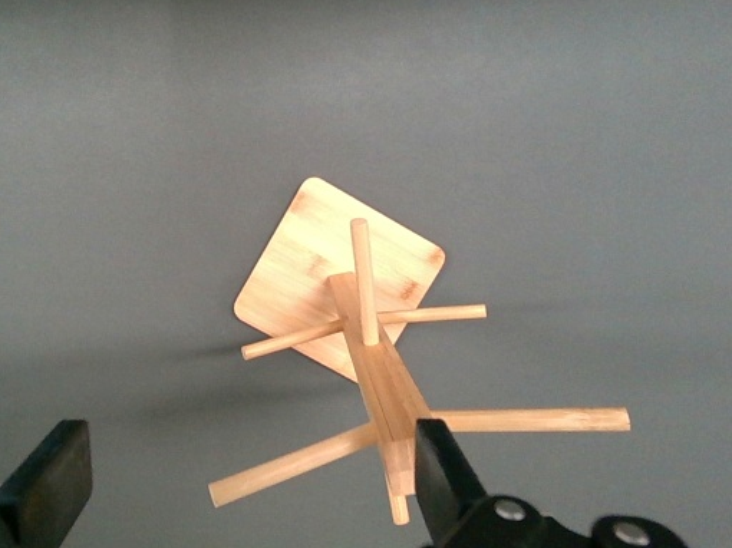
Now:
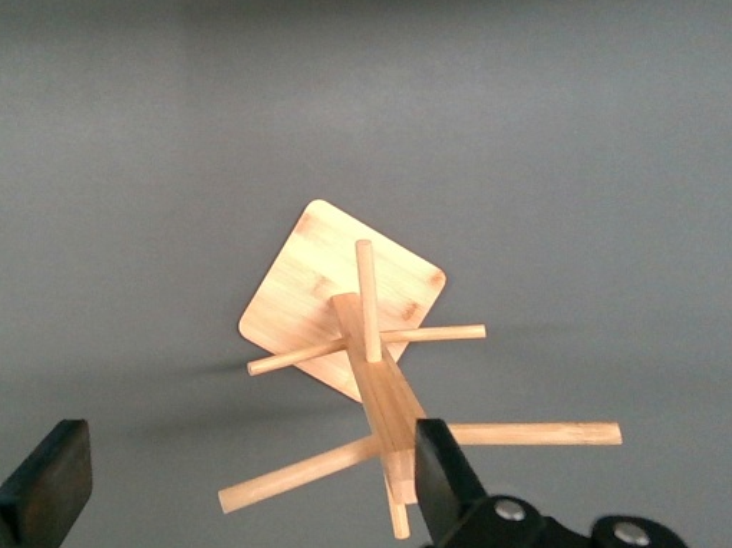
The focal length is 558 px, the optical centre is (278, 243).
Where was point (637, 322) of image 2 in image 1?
[641, 298]
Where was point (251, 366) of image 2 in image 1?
[246, 350]
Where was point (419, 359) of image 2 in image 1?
[418, 340]
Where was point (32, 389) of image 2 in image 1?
[25, 375]
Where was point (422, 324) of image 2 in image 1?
[421, 304]
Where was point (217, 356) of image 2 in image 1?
[212, 338]
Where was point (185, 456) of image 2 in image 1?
[183, 440]
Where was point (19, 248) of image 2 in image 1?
[7, 232]
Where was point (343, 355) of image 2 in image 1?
[341, 336]
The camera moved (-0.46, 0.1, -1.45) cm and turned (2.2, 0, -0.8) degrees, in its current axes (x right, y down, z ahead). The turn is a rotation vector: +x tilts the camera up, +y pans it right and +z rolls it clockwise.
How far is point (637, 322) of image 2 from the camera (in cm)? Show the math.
Match in image 1: (641, 298)
Lens distortion: small
With the camera's turn undone = (641, 298) rotated by (-2.2, 0, 0.8) degrees = (642, 325)
Parallax in x = 642 - 637 = 5 px, too small to triangulate
Depth by eye ≈ 57.0 cm
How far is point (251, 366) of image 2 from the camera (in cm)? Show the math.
Match in image 1: (246, 350)
Lens distortion: small
With the camera's turn undone = (246, 350) rotated by (-2.2, 0, 0.8) degrees = (244, 372)
Parallax in x = 244 - 251 = -7 px, too small to triangulate
Depth by eye ≈ 40.7 cm
